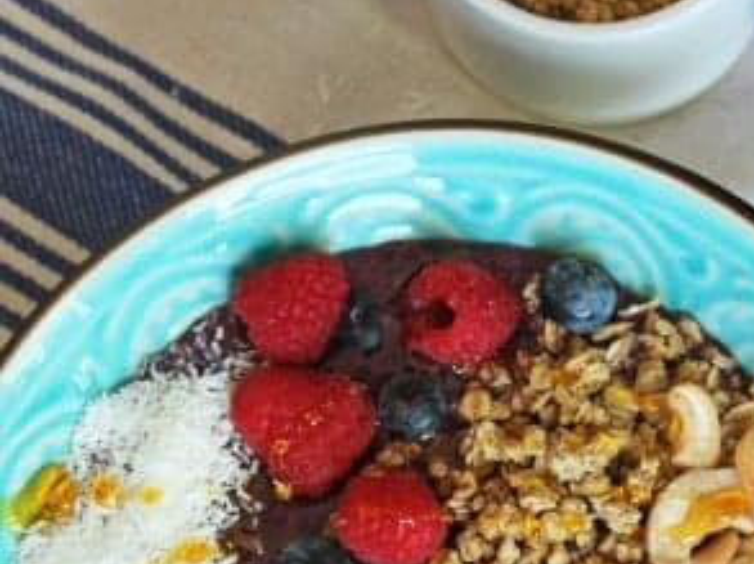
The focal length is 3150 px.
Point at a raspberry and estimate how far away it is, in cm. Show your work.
Position in the image: (304, 423)
Endpoints: (235, 392), (364, 449)
Size in pixels = √((364 − 235)² + (449 − 392)²) = 141 px
Real size ≈ 2.3 cm
Depth = focal length × real size / size in pixels = 3150 × 2.3 / 141 = 51.4 cm
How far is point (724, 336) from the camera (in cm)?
52.0
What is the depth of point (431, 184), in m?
0.517
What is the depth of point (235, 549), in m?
0.509
